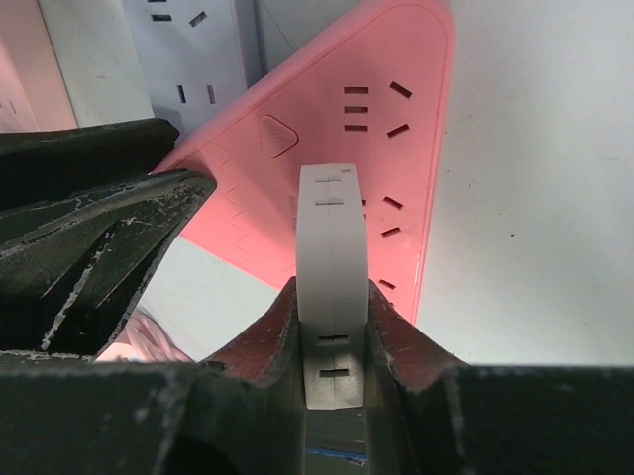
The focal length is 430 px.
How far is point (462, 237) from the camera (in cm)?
19.3
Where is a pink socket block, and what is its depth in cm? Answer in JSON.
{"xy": [347, 106], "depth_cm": 13.7}
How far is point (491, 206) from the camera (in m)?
0.18
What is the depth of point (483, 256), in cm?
19.3
